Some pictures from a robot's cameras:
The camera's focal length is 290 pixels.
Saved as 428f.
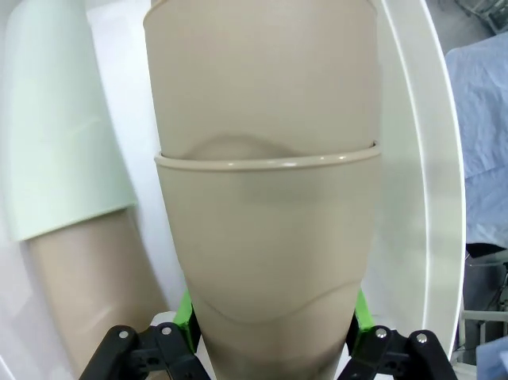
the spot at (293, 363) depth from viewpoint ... 8.9 centimeters
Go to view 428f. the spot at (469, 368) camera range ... 120.2 centimeters
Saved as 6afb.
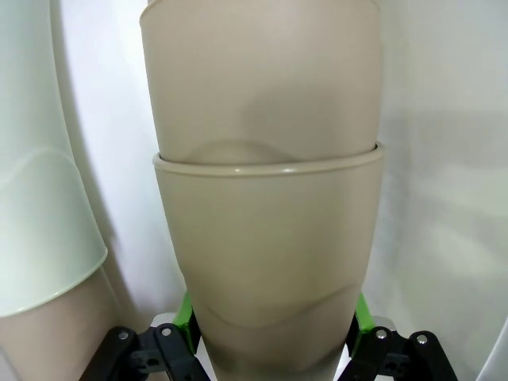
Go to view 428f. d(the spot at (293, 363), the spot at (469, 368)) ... 202.9 centimeters
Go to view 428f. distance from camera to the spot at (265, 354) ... 8.7 centimeters
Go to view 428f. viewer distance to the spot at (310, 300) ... 7.6 centimeters
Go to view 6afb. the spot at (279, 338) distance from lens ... 8.2 centimeters
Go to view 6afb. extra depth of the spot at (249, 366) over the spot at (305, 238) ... 2.4 centimeters
